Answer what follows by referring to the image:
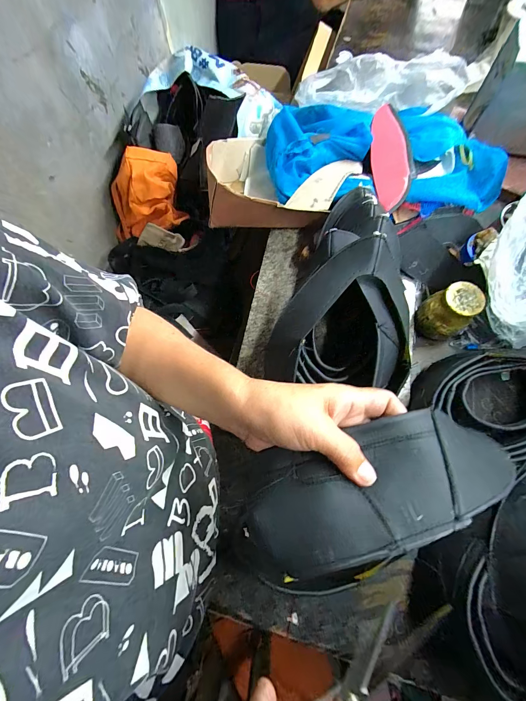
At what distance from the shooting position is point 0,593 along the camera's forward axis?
5.31 inches

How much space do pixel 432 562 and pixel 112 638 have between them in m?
0.377

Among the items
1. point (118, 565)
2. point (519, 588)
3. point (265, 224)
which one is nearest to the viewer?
point (118, 565)

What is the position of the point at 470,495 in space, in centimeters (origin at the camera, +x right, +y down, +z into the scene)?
(14.0, 9.8, 19.7)

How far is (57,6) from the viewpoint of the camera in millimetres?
548

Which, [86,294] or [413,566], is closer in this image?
[86,294]

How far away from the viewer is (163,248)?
2.431 ft

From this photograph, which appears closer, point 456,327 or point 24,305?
point 24,305

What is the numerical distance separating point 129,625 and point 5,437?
17.7 cm

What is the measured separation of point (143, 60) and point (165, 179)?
35.3 centimetres

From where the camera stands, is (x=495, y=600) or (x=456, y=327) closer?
(x=495, y=600)

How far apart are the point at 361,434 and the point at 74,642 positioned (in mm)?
228

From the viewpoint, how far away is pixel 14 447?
0.153m

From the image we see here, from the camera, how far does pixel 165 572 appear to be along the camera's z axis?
10.18 inches

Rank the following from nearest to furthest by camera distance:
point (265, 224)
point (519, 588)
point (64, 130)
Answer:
point (519, 588), point (265, 224), point (64, 130)

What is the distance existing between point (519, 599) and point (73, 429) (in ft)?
1.432

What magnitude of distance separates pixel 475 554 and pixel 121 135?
3.357 ft

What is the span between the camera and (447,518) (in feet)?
0.625

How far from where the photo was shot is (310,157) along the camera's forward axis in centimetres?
48.2

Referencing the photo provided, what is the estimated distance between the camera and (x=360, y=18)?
0.802m

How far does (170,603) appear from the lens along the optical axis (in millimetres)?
268

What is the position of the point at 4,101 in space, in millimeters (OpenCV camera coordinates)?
(-439, -425, 495)

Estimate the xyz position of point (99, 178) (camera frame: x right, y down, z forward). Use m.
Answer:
(-0.402, -0.423, 0.715)
